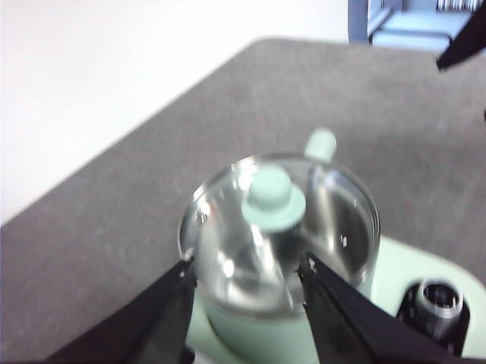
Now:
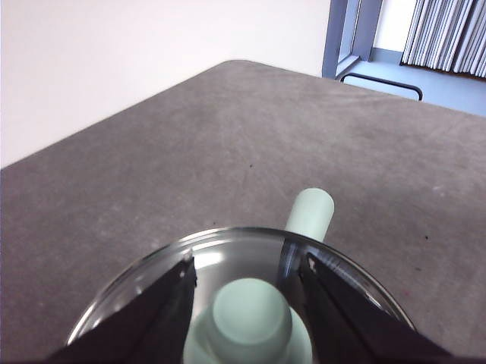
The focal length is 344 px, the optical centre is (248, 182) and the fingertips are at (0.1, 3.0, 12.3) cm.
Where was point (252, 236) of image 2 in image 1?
[275, 161]
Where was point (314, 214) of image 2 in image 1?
[321, 147]
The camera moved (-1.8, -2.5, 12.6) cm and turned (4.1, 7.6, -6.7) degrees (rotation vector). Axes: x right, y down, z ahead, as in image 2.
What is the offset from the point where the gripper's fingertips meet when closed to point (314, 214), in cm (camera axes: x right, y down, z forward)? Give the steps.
Match in image 1: (321, 147)
Lens distortion: small
With the camera's turn undone = (321, 147) rotated by (-4.1, -7.6, 6.7) degrees = (276, 178)
Parallax in x = 276 - 314 = -38 px
Pixels from centre = 276 - 248 = 28 px
Depth = (focal length × move right - pixels from centre × move ahead) / parallax = (344 × (-1.8) - 28 × 12.6) / (-38) = (-619.2 - 352.8) / (-38) = -972 / (-38) = 25.6 cm
Right of the camera = (x - centre x) × depth / focal length = (314 - 248) × 25.6 / 344 = 4.9 cm
Down from the camera = (y - centre y) × depth / focal length = (214 - 182) × 25.6 / 344 = 2.4 cm
From the fingertips = (right, down, depth) - fingertips = (4.9, 2.4, 25.6) - (0.1, 3.0, 12.3) = (4.8, -0.6, 13.3) cm
Between the fingers? no
